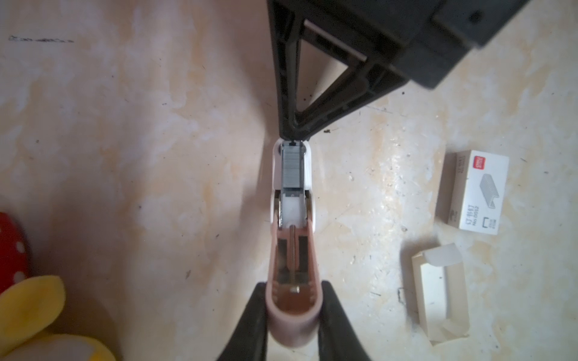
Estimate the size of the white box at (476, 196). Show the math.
True size ~ 5.3 cm
Edge pixels: (472, 230), (483, 152)
Size in the image = sqrt((483 - 472)**2 + (230 - 152)**2) = 79 px
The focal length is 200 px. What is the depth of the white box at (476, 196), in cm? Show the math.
Distance = focal length * true size / size in the image = 200 * 5.3 / 79 = 13.4 cm
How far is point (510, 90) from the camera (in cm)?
16.2
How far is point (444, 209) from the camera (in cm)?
16.1
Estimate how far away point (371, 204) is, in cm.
15.8
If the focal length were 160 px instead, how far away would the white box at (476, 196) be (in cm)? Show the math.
Distance = focal length * true size / size in the image = 160 * 5.3 / 79 = 10.7 cm
